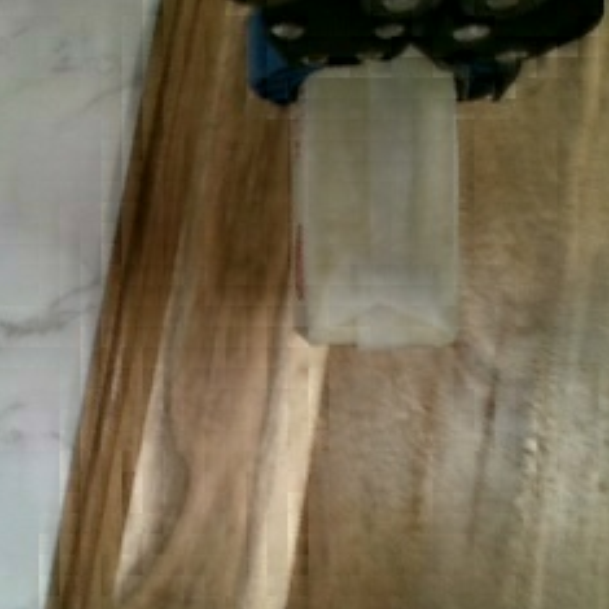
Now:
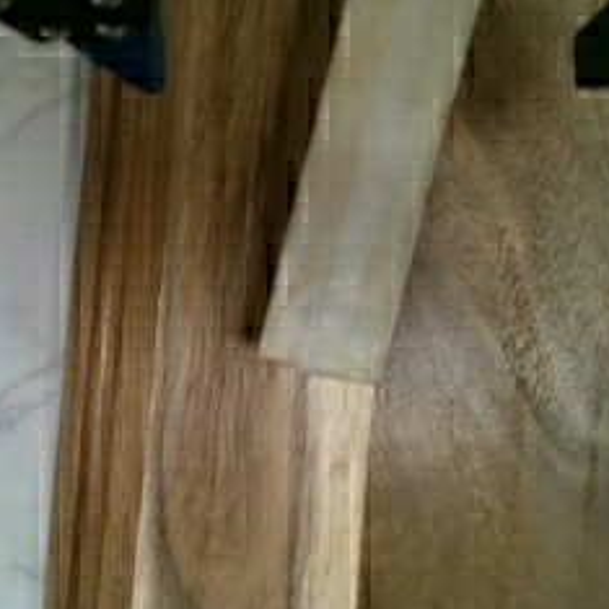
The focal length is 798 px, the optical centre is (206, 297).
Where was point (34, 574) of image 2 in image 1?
[66, 441]
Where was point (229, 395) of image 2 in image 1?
[226, 309]
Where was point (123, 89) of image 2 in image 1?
[169, 79]
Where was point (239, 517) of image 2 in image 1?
[224, 401]
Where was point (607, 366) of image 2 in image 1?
[511, 310]
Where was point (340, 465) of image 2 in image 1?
[303, 368]
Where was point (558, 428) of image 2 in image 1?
[468, 355]
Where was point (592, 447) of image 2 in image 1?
[494, 370]
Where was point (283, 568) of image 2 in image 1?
[254, 443]
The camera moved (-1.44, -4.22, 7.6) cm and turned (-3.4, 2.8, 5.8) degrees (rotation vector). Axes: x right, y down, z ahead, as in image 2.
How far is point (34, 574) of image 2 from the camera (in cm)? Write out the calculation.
Match in image 1: (66, 441)
Lens distortion: small
Corrected for the turn = (66, 441) rotated by (3.4, -2.8, -5.8) degrees = (40, 409)
Disparity in y = 409 - 574 = -165 px
Pixels from centre = 409 - 297 = 112 px
Depth = (focal length × move down - pixels from centre × move ahead) / disparity = (798 × (-4.22) - 112 × 7.6) / (-165) = (-3367.56 - 851.2) / (-165) = -4218.76 / (-165) = 25.6 cm
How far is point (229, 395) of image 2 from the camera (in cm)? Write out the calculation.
Match in image 1: (226, 309)
Lens distortion: small
Corrected for the turn = (226, 309) rotated by (3.4, -2.8, -5.8) degrees = (186, 262)
Disparity in y = 262 - 395 = -133 px
Pixels from centre = 262 - 297 = -35 px
Depth = (focal length × move down - pixels from centre × move ahead) / disparity = (798 × (-4.22) - (-35) × 7.6) / (-133) = (-3367.56 - (-266)) / (-133) = -3101.56 / (-133) = 23.3 cm
